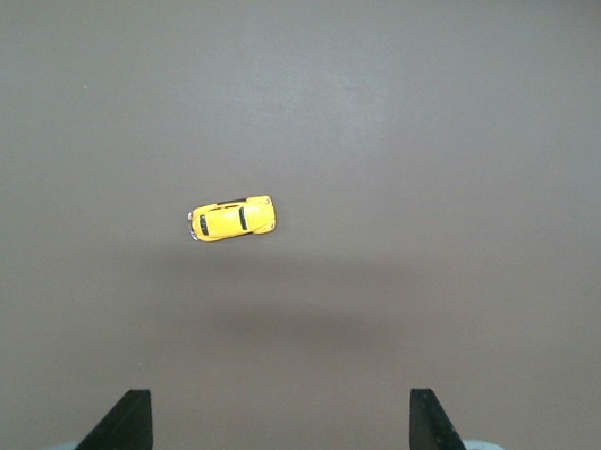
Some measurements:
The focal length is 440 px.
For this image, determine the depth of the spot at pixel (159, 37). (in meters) Estimated at 0.541m.
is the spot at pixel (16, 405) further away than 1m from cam No.
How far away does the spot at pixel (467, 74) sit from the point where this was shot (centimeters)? The spot at pixel (467, 74) sits about 54.7cm away.
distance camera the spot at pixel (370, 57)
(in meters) Roughly 0.544m from the viewpoint.
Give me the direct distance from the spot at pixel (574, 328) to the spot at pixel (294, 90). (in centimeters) It's about 49.8cm.
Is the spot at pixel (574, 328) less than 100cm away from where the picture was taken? Yes.
